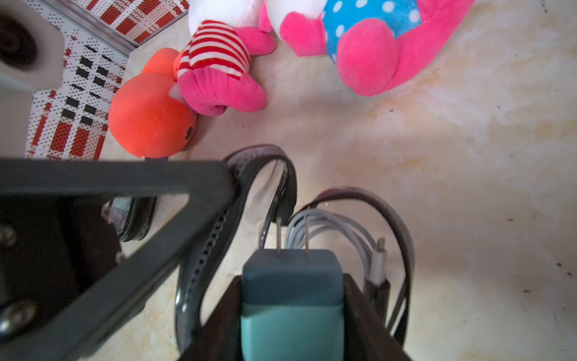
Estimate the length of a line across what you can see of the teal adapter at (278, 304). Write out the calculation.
Real span ≈ 3.9 cm
Edge pixels: (241, 304), (343, 304)
Span in the image = 343 - 241 = 102 px
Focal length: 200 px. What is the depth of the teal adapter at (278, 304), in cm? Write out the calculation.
Distance from the camera = focal length * real span / span in the image = 200 * 3.9 / 102 = 7.6 cm
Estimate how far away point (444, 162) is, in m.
0.16
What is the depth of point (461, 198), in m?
0.15
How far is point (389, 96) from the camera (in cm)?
19.3
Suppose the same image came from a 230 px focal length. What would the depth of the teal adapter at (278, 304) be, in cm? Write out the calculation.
Distance from the camera = focal length * real span / span in the image = 230 * 3.9 / 102 = 8.8 cm
